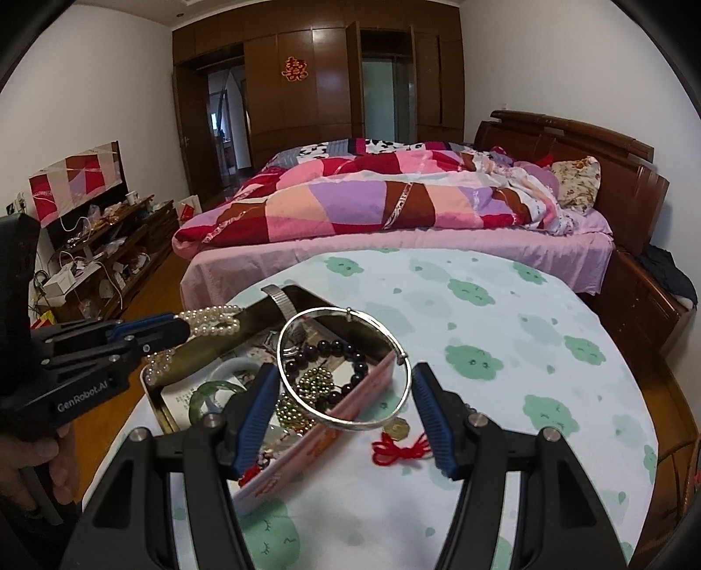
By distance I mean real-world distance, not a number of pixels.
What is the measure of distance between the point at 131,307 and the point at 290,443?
179.0 centimetres

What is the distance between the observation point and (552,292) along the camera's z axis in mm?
319

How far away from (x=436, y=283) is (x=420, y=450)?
0.241m

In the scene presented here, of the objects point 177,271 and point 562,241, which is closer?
point 562,241

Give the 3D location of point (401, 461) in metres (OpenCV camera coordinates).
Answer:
(0.047, 0.130, 0.184)

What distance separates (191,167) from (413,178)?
3.029m

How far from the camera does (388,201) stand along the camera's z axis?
83.7cm

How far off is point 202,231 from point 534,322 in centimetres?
95.3

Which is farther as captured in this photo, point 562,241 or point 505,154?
point 505,154

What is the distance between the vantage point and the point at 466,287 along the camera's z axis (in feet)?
1.148

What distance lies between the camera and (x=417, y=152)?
111.9cm

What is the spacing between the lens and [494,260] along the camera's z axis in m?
0.393

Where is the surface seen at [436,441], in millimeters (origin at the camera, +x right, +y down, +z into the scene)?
(32, 48, 78)

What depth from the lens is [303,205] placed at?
0.827 m

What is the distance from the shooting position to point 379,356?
257 millimetres

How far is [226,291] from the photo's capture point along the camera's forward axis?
0.846 m

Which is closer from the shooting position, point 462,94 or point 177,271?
point 177,271

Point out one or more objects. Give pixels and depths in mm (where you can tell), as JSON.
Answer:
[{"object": "worktop", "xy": [504, 351], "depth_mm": 258}, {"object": "silver bangle", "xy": [345, 368]}]
